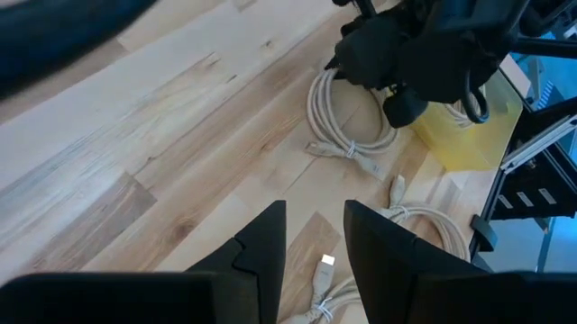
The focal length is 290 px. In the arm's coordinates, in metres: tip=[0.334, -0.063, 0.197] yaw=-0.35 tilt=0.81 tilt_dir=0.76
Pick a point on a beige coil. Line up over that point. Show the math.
Beige coil: pixel (342, 135)
Where the gripper would land: (211, 250)
Offset right in the picture ~ 0.156 m
Offset up in the picture ~ 0.153 m
Picture right, in the arm's axes = (cos(yaw), sin(yaw)) = (cos(-0.35), sin(-0.35)) = (0.939, -0.343)
Picture up, in the arm's axes = (-sin(yaw), cos(yaw)) = (0.343, 0.939)
Move = offset right * picture right + offset up * picture up = 0.156 * (0.939, -0.343) + 0.153 * (0.343, 0.939) = (0.199, 0.090) m
Goal = tip + move = (0.334, -0.063) + (0.199, 0.090) = (0.533, 0.027) m
Length of the move = sqrt(0.199**2 + 0.090**2) = 0.218 m
Already lined up (within 0.02 m)? 0.218 >= 0.02, so no
